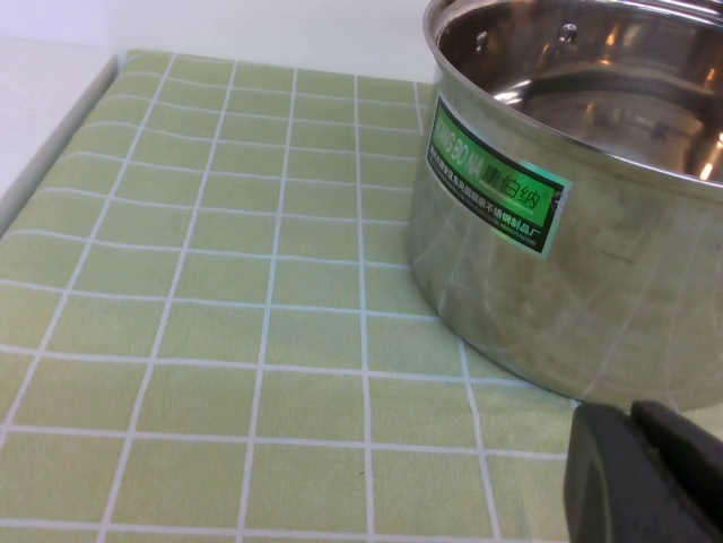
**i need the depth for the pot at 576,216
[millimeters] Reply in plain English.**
The camera sees the pot at 576,216 at a depth of 269 mm.

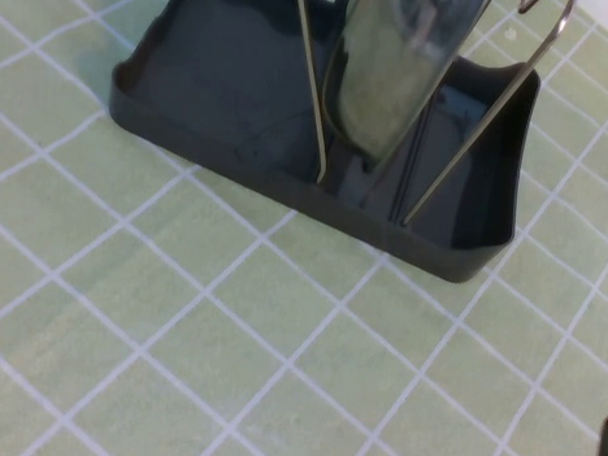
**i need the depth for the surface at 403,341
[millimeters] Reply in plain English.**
The camera sees the surface at 403,341 at a depth of 364 mm.

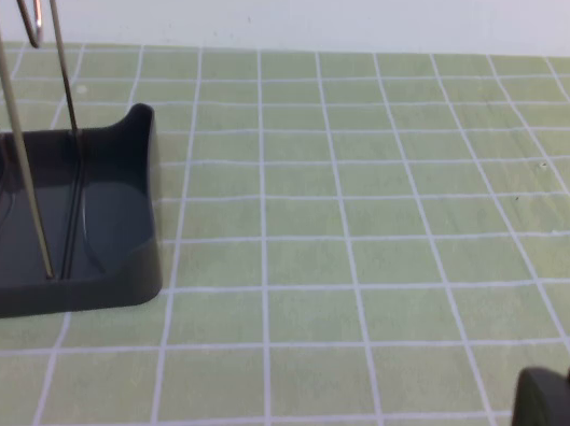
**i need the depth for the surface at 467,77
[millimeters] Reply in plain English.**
The camera sees the surface at 467,77 at a depth of 532 mm.

